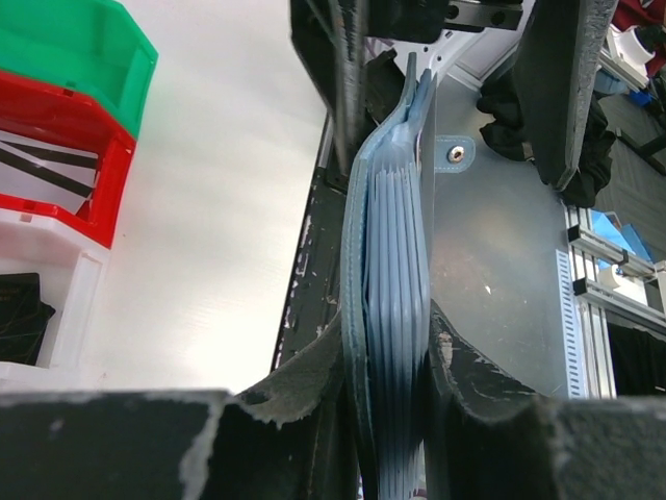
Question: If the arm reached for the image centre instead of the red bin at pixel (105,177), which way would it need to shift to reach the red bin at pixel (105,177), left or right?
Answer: left

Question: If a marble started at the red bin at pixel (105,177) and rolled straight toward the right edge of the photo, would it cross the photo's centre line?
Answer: yes

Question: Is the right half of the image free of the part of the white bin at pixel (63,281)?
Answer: yes

